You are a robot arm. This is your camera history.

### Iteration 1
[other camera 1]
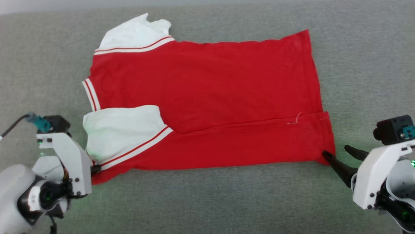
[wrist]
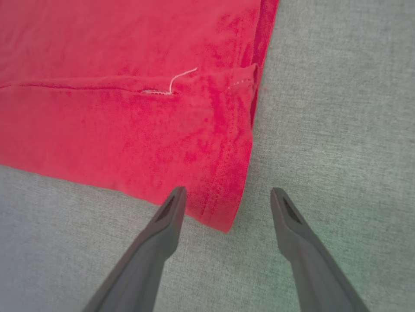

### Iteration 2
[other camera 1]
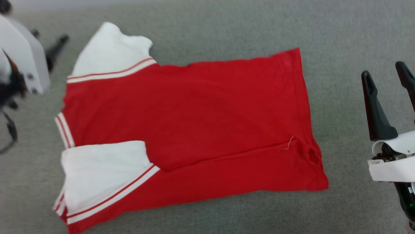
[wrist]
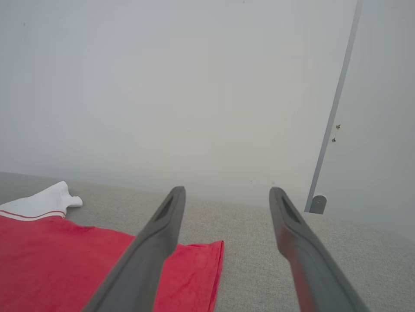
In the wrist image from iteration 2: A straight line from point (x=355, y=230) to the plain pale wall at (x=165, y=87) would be 514mm long.
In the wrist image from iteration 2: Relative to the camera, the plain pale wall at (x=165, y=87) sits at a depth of 537mm.
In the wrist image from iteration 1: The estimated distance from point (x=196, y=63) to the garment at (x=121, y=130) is 69mm.
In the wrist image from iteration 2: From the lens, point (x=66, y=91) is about 592mm away.
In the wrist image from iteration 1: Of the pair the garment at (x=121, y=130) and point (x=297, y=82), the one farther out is the garment at (x=121, y=130).
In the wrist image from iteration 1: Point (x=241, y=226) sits 130mm from the camera.
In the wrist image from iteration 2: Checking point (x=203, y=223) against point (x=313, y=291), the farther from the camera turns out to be point (x=203, y=223).
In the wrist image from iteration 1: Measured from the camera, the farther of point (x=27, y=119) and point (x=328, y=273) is point (x=27, y=119).
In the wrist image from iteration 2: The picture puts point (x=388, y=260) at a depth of 306mm.
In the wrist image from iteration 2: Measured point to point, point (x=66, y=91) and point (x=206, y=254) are 566mm apart.
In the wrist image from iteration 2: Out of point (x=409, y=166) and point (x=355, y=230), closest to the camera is point (x=355, y=230).
